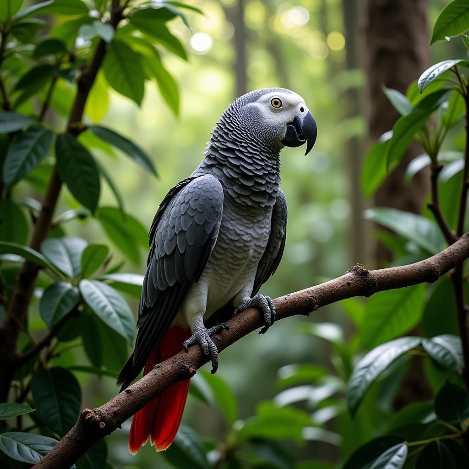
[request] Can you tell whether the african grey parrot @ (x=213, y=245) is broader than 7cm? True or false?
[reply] True
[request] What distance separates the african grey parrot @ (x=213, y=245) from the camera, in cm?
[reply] Close to 58.1cm.
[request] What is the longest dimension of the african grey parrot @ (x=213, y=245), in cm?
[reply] About 32.0cm.
